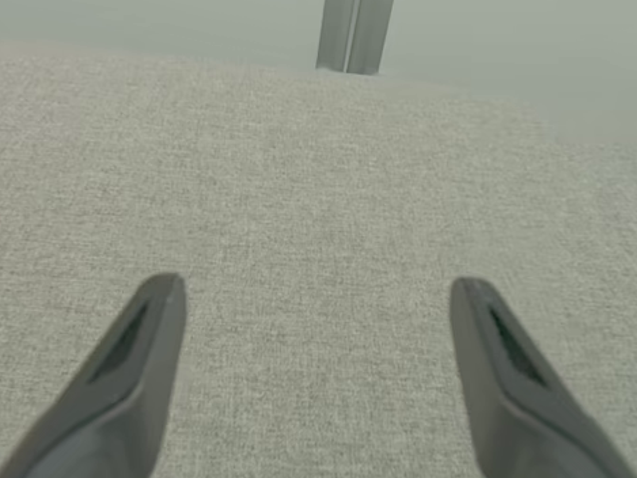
Q: How far does the spot at pixel (x=283, y=387) lie from the point of view of this shot? A rough figure will do.
A: 21 cm
Q: How far does the spot at pixel (x=79, y=285) lie from the point of view of this shot? A rough figure will do.
A: 23 cm
Q: How far does the spot at pixel (x=338, y=399) lie from the point of view of this shot? A rough figure will do.
A: 21 cm
Q: How far does the spot at pixel (x=201, y=361) lie from the point of view of this shot? A rough figure will do.
A: 21 cm
Q: How far does the spot at pixel (x=23, y=409) lie from the point of view of this shot? A rough figure will do.
A: 19 cm
